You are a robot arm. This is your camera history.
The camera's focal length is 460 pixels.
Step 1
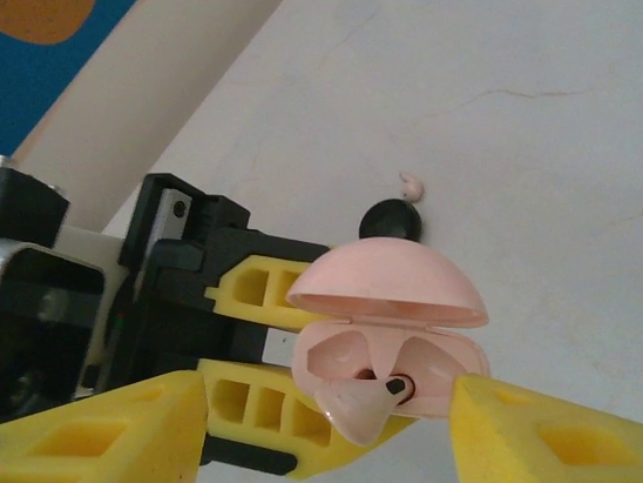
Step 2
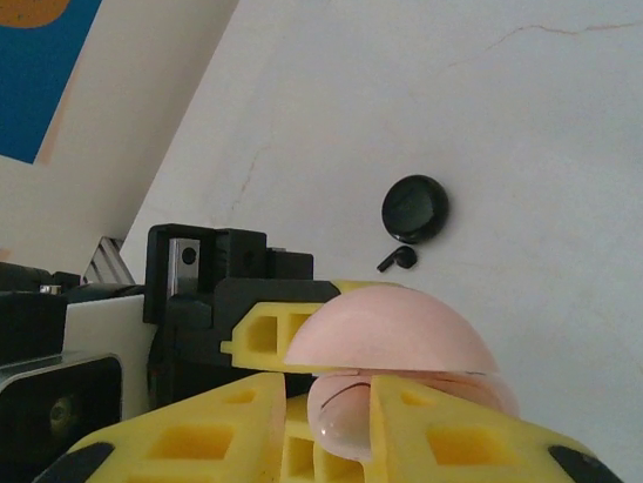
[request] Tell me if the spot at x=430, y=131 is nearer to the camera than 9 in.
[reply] No
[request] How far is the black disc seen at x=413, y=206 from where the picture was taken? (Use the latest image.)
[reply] Around 12.5 in.
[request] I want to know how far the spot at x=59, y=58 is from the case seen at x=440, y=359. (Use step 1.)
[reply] I'd say 25.5 in.
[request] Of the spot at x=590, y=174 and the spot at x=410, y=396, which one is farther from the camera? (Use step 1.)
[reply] It's the spot at x=590, y=174.
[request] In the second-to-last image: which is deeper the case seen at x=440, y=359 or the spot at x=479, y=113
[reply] the spot at x=479, y=113
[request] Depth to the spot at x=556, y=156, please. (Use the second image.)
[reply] Maybe 10.9 in.
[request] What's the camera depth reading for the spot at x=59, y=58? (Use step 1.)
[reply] It's 22.8 in away.
